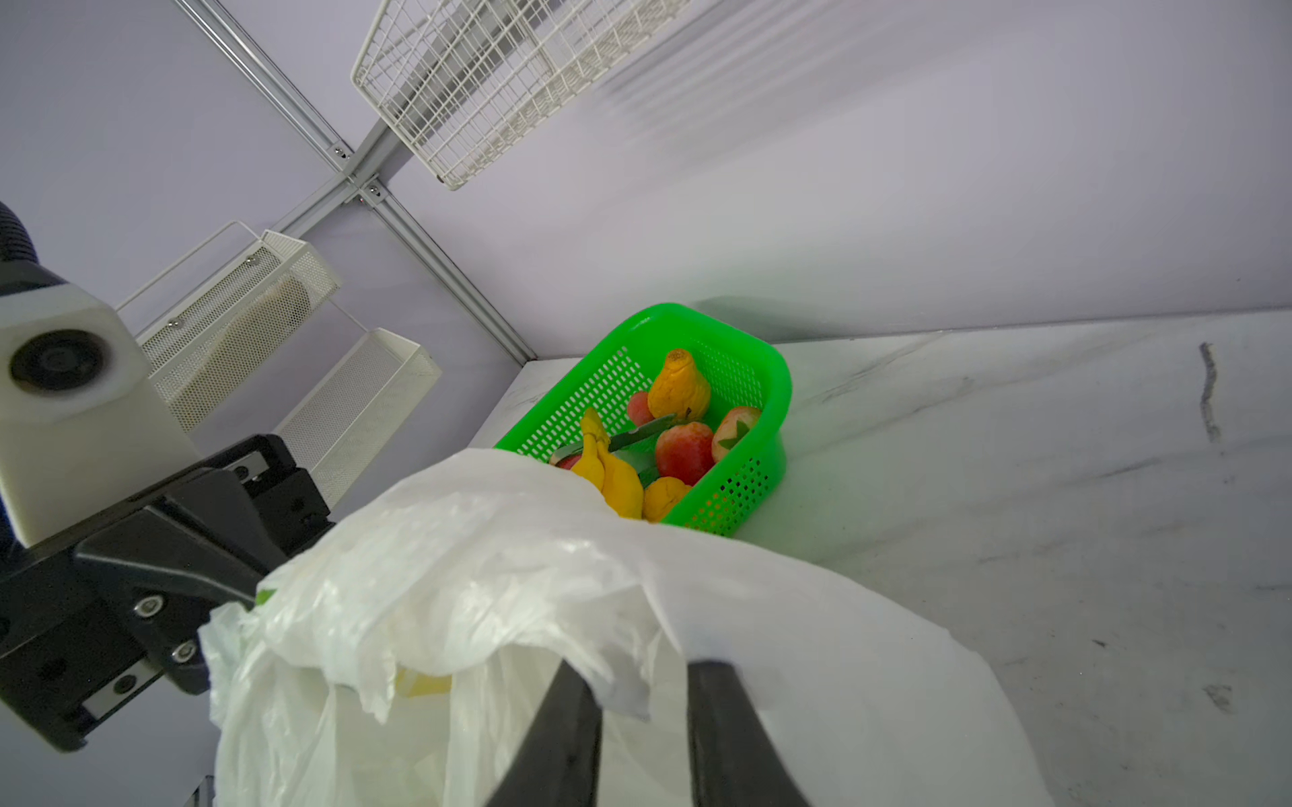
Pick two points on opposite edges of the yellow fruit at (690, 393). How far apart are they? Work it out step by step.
True span ~ 5.8 cm
Edge pixels: (657, 377), (709, 403)
Span in pixels = sqrt((709 - 657)**2 + (403 - 377)**2) = 58 px
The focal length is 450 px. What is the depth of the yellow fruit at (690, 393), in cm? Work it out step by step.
Distance = focal length * true span / span in pixels = 450 * 5.8 / 58 = 45.0 cm
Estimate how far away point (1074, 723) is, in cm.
21.5
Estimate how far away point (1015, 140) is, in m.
0.290
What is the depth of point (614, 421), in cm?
53.5
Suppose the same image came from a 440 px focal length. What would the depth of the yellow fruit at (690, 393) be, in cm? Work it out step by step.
Distance = focal length * true span / span in pixels = 440 * 5.8 / 58 = 44.0 cm
